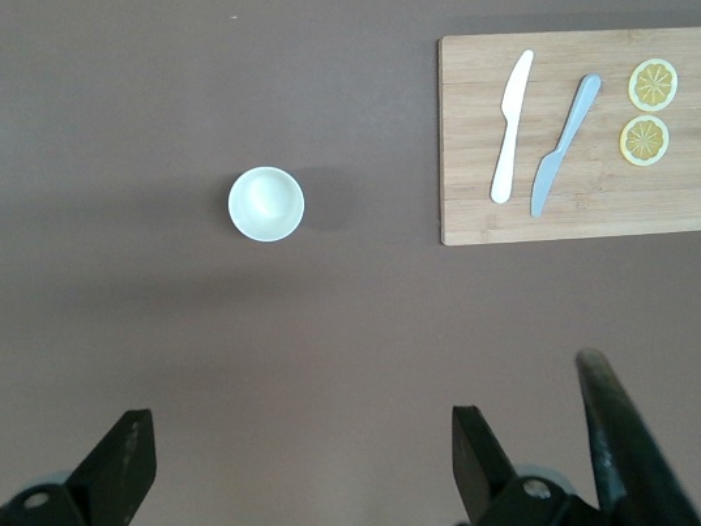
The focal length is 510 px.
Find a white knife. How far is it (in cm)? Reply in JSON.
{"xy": [513, 92], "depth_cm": 57.0}
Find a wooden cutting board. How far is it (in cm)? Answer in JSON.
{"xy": [601, 196], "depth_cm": 59.9}
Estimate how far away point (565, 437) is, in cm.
66.5
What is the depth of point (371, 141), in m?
0.585
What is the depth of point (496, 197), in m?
0.589
